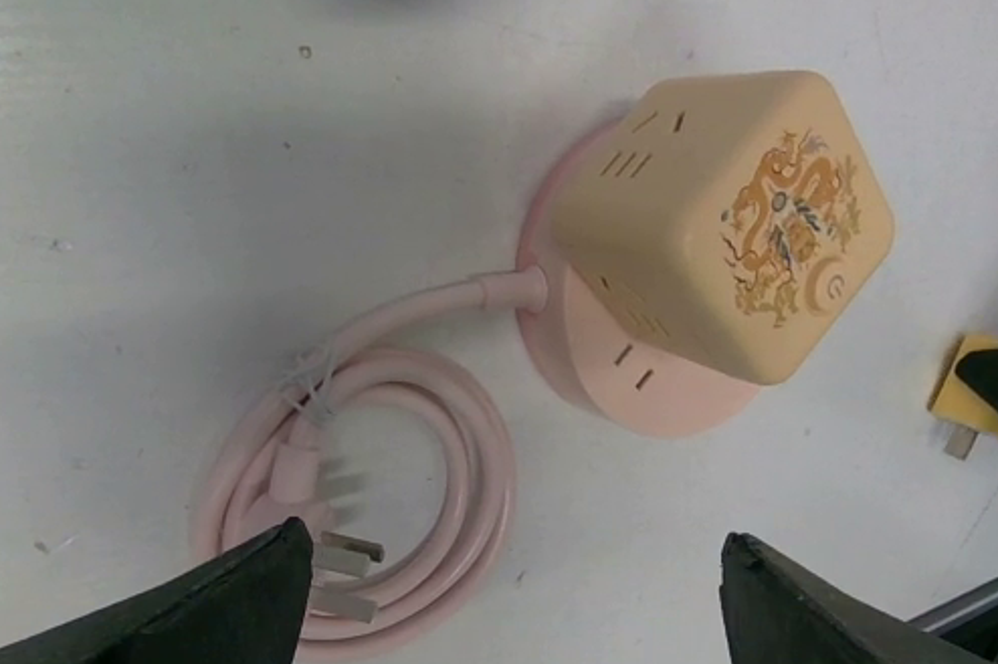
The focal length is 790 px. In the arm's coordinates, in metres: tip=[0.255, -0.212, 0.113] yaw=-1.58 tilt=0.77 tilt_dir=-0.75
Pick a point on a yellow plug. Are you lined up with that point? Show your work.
Yellow plug: at (958, 406)
Spot straight below the gripper: (338, 415)
Offset right in the picture ~ 0.300 m
Offset up in the picture ~ -0.038 m
Picture right, in the arm's axes = (cos(yaw), sin(yaw)) = (cos(-1.58), sin(-1.58)) = (-0.009, -1.000)
Picture up, in the arm's axes = (-sin(yaw), cos(yaw)) = (1.000, -0.009)
Move = offset right * picture right + offset up * picture up = 0.300 * (-0.009, -1.000) + (-0.038) * (1.000, -0.009) = (-0.041, -0.300) m
Target = tip + move = (0.255, -0.212) + (-0.041, -0.300) = (0.214, -0.512) m
Distance to move = sqrt((-0.041)**2 + (-0.300)**2) = 0.303 m
Lined up (within 0.02 m)? 0.303 >= 0.02, so no
